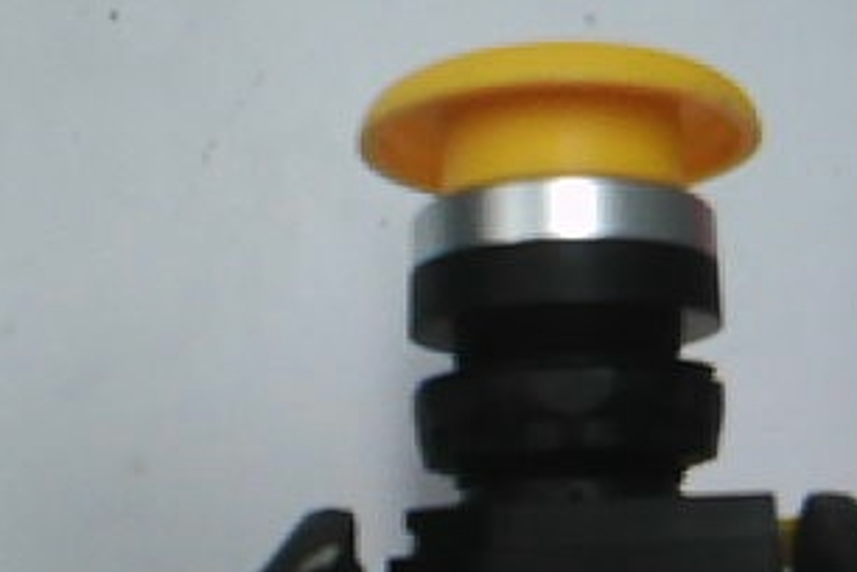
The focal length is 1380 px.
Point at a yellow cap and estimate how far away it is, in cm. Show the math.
Pixel: (541, 110)
Edges: (364, 122), (753, 108)
Apparent size = sqrt((753 - 364)**2 + (122 - 108)**2) = 389 px
True size ~ 3.3 cm
Depth = focal length * true size / apparent size = 1380 * 3.3 / 389 = 11.7 cm
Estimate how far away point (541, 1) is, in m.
0.220
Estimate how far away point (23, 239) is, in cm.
20.0
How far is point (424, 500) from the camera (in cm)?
20.3
